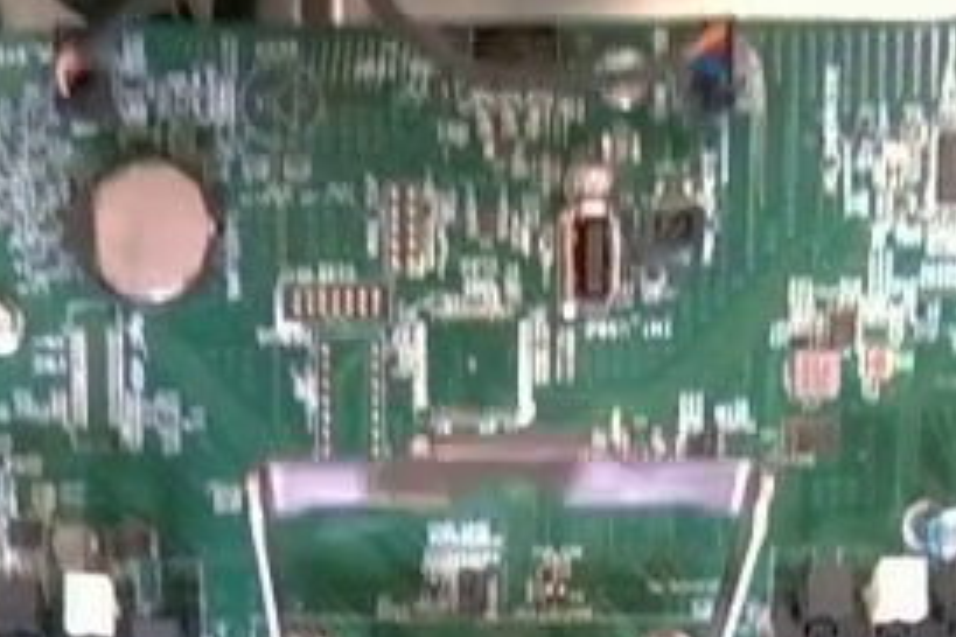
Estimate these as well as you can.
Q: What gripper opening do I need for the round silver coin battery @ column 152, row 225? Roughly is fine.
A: 18 mm
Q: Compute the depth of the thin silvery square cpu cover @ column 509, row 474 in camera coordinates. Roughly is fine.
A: 208 mm
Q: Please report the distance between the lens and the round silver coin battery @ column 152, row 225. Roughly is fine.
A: 202 mm
